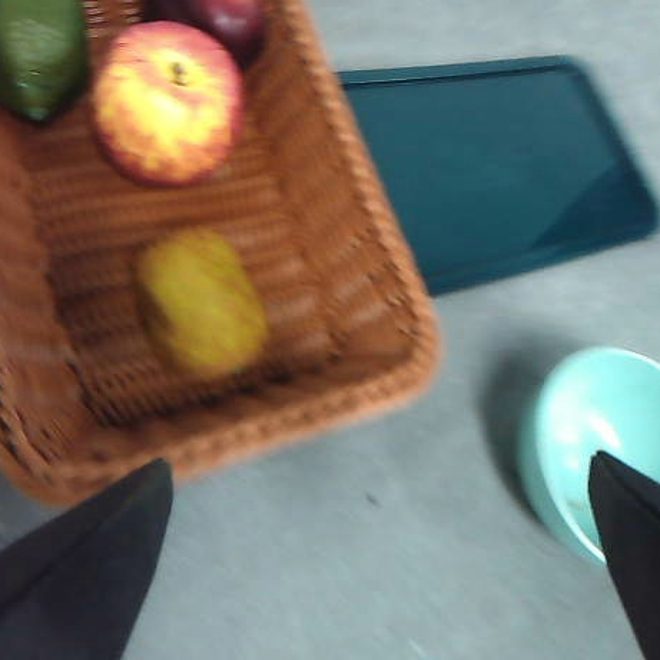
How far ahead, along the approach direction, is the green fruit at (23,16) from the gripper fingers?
Roughly 22.2 cm

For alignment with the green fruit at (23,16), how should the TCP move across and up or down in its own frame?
Left: 16.5 cm and up: 9.6 cm

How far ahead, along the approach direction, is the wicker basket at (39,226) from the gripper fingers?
Roughly 21.0 cm

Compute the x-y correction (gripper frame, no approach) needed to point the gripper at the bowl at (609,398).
Right: 14.0 cm and down: 11.9 cm

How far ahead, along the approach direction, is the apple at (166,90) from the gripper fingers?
Roughly 20.7 cm

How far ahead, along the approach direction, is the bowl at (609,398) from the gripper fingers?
Roughly 25.8 cm

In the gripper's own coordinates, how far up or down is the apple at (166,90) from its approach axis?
Up: 6.4 cm

